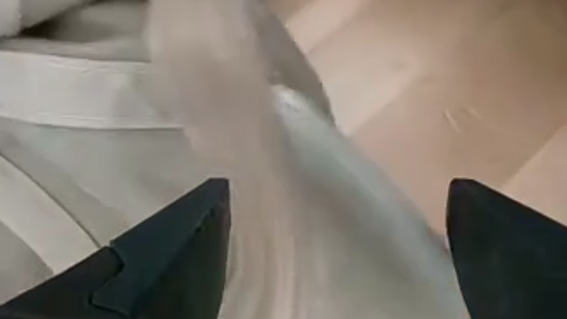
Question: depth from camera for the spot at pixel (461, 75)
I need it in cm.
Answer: 20.2

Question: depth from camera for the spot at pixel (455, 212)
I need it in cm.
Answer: 9.3

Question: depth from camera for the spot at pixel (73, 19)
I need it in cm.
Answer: 15.4

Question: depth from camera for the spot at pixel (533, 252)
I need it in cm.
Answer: 7.4

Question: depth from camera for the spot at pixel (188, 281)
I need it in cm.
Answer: 7.4

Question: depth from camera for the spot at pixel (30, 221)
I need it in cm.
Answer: 15.8

